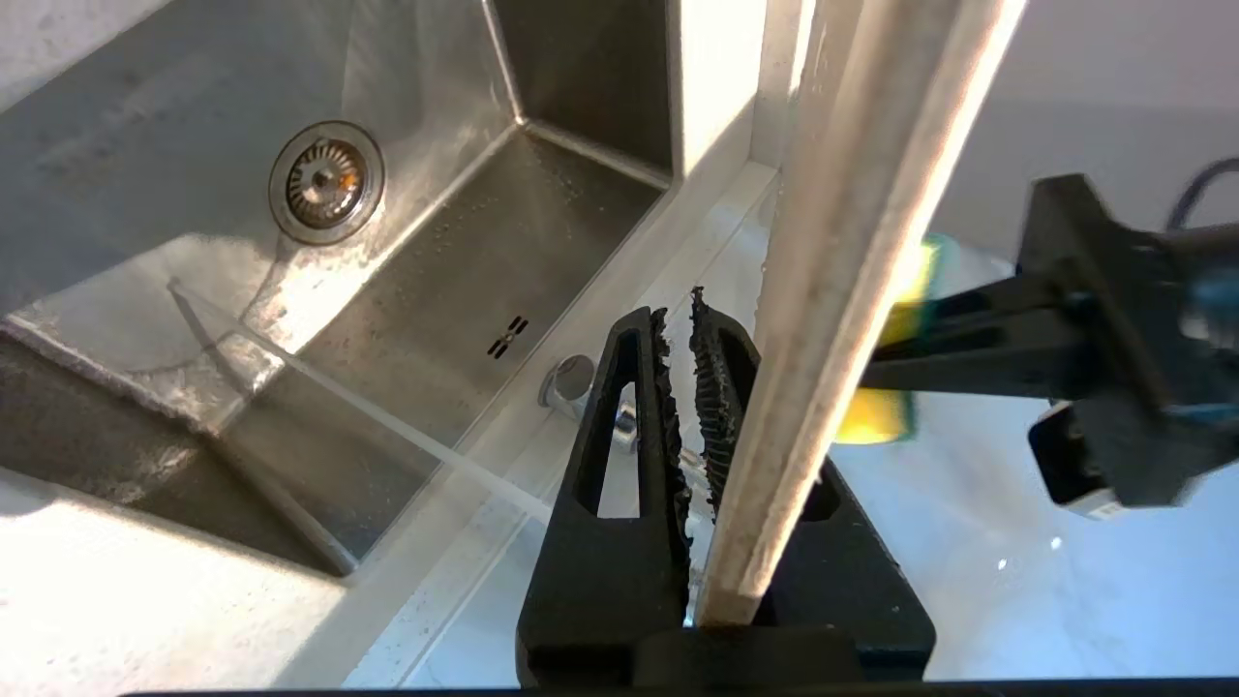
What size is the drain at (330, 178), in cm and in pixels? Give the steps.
Real size: about 11.5 cm
Opposite edges: (282, 227), (370, 139)
Apparent size = sqrt((370 - 282)^2 + (227 - 139)^2) = 124 px
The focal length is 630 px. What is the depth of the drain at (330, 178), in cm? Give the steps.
Depth = focal length * real size / apparent size = 630 * 11.5 / 124 = 58.4 cm
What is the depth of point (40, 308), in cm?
41.8
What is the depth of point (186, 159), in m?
0.455
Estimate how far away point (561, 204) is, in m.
0.681
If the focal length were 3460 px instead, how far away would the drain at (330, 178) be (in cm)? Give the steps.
Depth = focal length * real size / apparent size = 3460 * 11.5 / 124 = 320.9 cm
